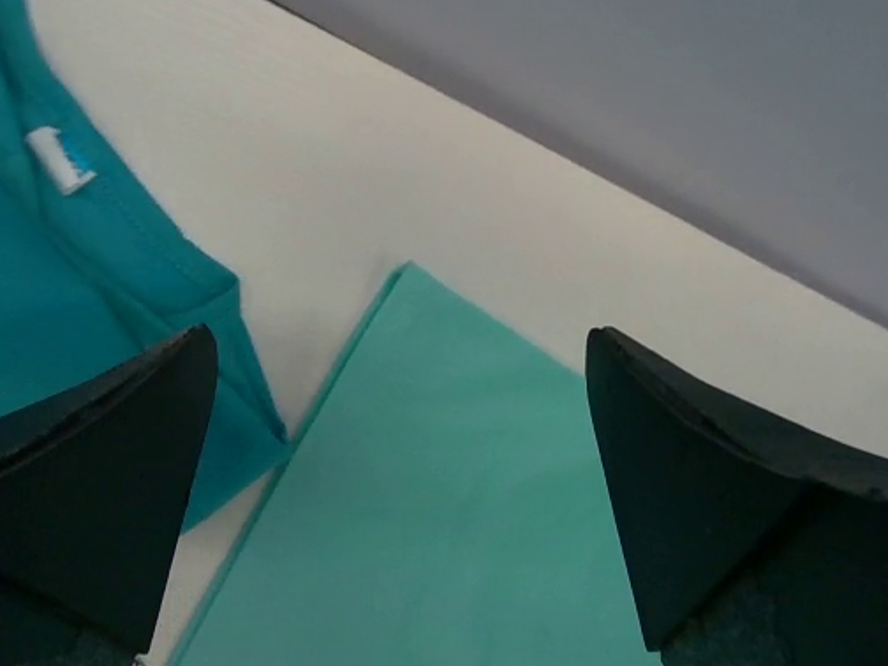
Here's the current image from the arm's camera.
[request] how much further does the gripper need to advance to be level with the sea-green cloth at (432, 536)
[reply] 20 millimetres
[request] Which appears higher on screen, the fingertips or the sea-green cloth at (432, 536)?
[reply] the fingertips
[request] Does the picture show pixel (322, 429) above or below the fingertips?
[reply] below
